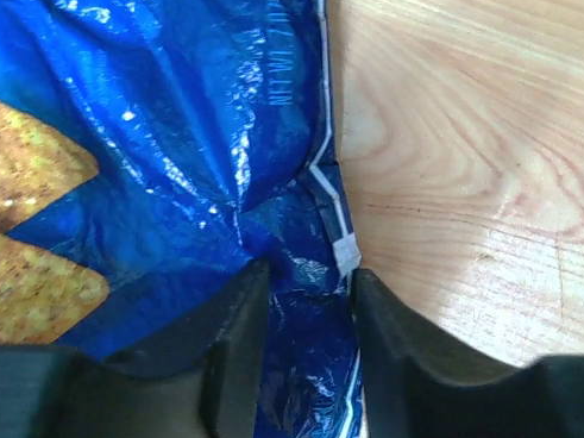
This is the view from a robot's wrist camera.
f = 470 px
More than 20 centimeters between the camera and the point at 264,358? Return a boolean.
False
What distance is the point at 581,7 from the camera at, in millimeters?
Approximately 125 millimeters.
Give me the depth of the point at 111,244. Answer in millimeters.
Its depth is about 135 millimeters.
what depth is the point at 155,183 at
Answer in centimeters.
It's roughly 13.3 centimeters from the lens.
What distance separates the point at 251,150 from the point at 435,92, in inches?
It's about 2.3 inches.
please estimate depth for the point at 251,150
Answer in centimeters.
12.3 centimeters or so.
